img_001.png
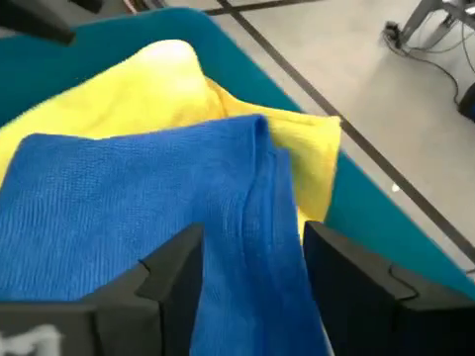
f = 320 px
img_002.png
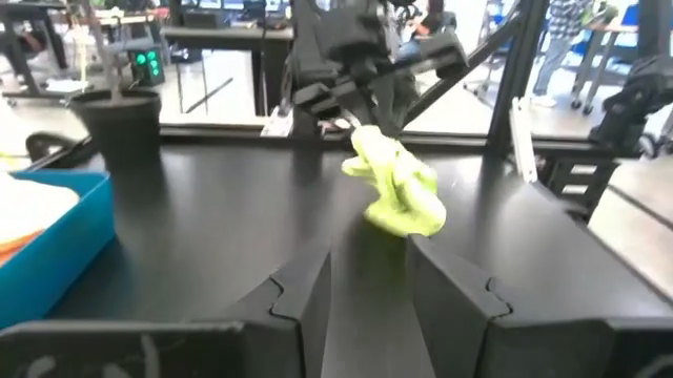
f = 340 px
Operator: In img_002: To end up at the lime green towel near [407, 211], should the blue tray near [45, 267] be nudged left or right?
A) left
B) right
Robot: B
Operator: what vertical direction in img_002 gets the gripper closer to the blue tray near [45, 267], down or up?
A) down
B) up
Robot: A
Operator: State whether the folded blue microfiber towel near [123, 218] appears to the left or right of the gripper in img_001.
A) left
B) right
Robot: A
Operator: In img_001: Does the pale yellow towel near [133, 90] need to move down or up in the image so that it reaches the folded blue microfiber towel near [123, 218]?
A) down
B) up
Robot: A
